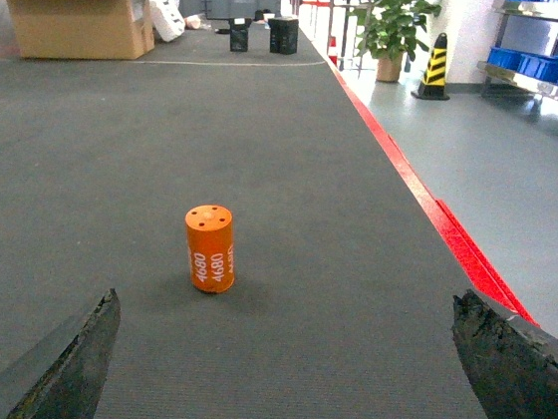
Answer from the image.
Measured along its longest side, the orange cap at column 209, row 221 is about 8.5 centimeters.
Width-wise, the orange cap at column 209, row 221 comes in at 4.1 centimeters.
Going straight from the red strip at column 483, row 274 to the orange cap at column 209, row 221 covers 29.9 centimeters.
